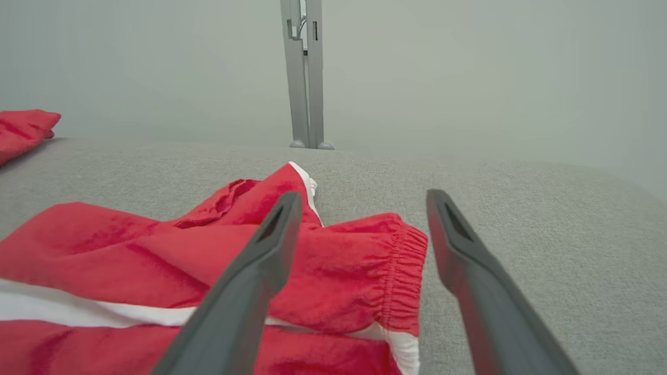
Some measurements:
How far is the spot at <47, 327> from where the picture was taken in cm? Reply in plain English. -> Estimated at 17.8 centimetres.
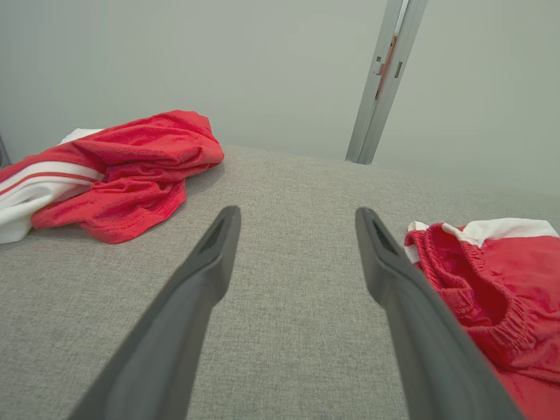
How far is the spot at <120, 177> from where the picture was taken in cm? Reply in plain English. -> Estimated at 27.7 centimetres.
